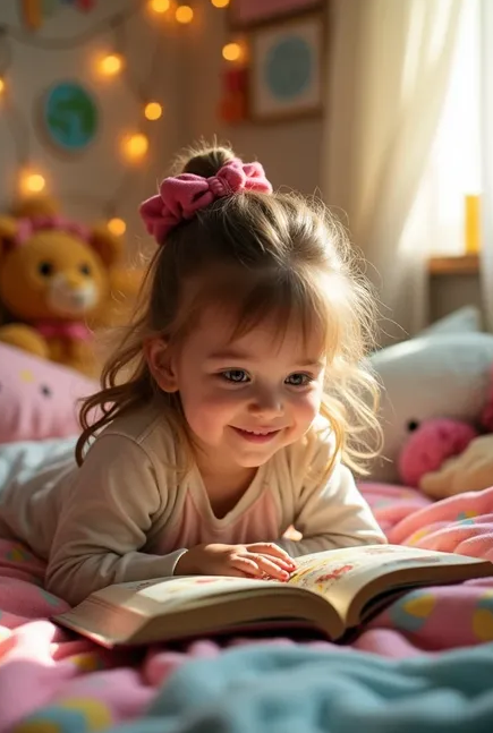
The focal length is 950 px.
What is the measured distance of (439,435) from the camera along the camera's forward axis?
5.33 ft

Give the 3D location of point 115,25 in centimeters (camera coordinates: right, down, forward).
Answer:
(-38, -98, 273)

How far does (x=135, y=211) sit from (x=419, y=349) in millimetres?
1273

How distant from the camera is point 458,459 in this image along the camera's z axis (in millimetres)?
1568

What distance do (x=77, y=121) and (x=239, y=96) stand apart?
463mm

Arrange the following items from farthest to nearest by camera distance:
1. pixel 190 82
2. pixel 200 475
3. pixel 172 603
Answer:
pixel 190 82, pixel 200 475, pixel 172 603

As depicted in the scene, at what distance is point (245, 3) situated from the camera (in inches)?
105

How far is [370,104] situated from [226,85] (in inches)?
23.8

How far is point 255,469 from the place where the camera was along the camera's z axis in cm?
122

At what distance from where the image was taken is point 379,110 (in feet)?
7.41

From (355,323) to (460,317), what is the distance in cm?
92

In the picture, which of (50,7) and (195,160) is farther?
(50,7)

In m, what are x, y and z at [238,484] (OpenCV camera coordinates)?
(-0.01, 0.15, 1.22)

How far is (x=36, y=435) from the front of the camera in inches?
71.7

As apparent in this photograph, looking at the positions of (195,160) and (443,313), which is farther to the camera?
(443,313)

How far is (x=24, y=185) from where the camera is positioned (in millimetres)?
2540

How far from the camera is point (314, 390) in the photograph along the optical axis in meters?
1.10

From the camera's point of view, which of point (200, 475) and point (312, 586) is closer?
point (312, 586)

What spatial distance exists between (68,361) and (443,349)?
102cm

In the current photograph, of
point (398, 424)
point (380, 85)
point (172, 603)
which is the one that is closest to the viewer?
point (172, 603)

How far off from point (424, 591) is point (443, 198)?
1.54 meters

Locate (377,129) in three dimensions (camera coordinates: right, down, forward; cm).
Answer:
(31, -57, 227)

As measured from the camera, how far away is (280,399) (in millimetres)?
1058
